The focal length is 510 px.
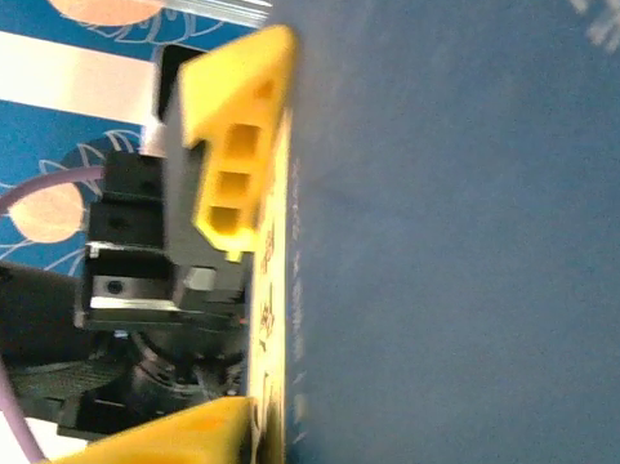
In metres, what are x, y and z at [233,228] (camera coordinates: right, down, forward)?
(-0.022, -0.001, 0.148)

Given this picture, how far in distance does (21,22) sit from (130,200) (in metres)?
0.772

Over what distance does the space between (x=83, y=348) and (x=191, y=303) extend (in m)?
0.080

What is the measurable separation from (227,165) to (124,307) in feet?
0.256

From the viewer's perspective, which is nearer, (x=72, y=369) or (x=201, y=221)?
(x=201, y=221)

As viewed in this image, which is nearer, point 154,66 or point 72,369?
point 72,369

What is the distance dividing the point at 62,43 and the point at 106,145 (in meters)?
0.177

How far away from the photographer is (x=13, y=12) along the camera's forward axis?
0.782 meters

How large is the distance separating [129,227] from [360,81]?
119 millimetres

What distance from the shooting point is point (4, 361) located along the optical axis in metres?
0.215

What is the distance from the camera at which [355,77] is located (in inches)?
3.86

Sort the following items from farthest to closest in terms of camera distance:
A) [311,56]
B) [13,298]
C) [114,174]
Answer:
1. [13,298]
2. [114,174]
3. [311,56]

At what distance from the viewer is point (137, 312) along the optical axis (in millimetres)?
186

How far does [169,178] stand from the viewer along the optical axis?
14.7 cm

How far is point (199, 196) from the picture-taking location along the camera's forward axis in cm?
14.0

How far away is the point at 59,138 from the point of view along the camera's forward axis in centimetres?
77.0

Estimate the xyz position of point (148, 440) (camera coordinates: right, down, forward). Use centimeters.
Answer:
(-2.4, 3.1, 7.4)

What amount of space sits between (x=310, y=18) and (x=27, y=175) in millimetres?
748

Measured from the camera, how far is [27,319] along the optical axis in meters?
0.221

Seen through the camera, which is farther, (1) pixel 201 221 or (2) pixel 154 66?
(2) pixel 154 66

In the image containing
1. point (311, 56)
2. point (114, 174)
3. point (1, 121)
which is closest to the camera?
point (311, 56)

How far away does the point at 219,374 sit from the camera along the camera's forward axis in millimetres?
225

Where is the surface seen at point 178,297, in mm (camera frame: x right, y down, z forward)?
(-46, 23, 176)
